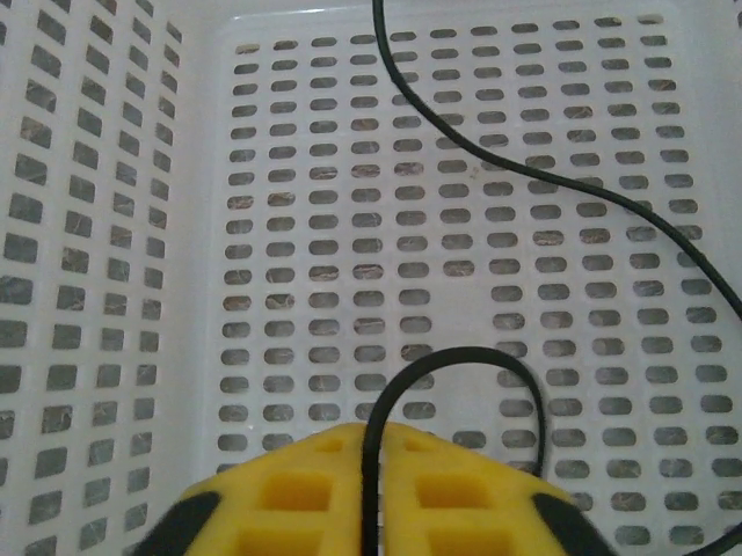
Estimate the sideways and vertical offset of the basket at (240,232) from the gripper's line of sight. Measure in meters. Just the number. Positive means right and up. (-0.050, +0.014)
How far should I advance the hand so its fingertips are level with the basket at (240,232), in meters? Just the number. 0.088
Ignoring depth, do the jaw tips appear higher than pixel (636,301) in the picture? no
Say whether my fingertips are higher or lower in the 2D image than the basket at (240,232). lower
